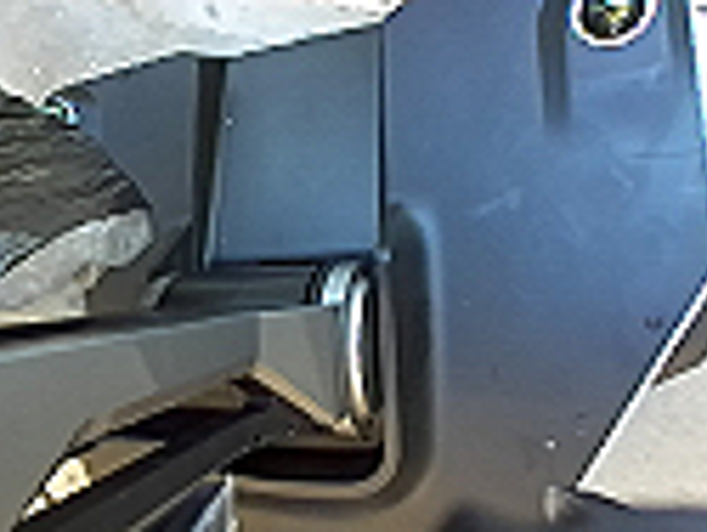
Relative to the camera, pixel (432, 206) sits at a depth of 41.7 centimeters.
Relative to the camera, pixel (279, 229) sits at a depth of 50.0 centimeters.
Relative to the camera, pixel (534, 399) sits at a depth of 37.9 centimeters.
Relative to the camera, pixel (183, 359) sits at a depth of 21.5 centimeters.
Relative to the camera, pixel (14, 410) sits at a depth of 14.8 centimeters.
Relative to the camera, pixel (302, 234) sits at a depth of 48.9 centimeters.
